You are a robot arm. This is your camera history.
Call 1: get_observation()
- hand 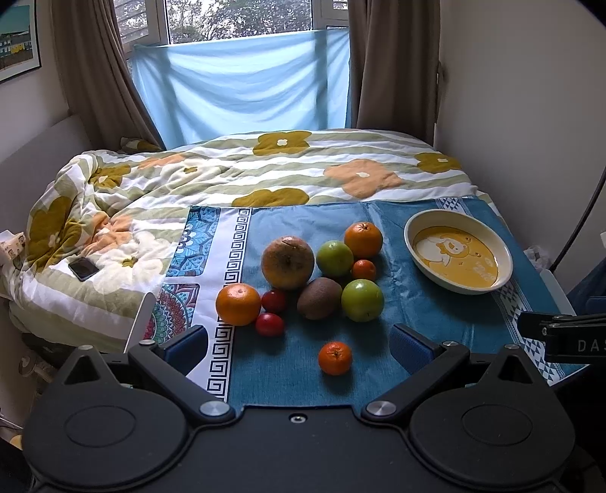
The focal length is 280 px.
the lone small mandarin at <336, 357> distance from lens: 29 centimeters
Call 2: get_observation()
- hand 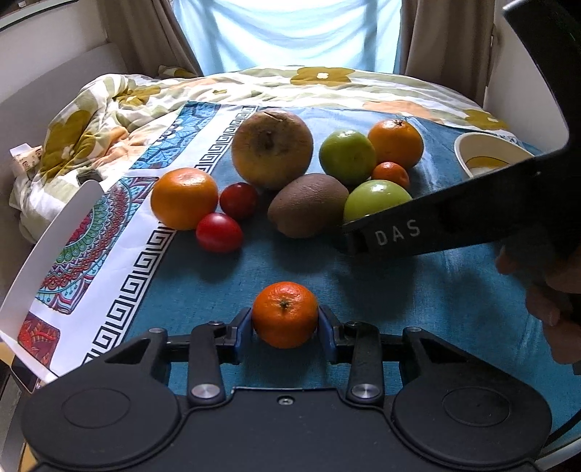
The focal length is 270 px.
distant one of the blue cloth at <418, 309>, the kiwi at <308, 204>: the kiwi
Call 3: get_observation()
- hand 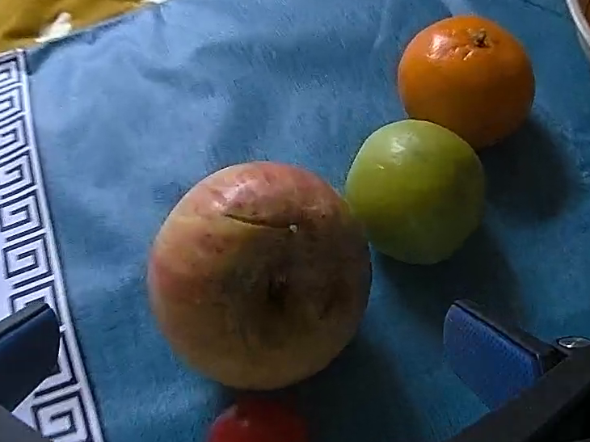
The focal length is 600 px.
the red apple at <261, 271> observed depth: 17 centimeters
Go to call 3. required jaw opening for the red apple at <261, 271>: 7 centimeters
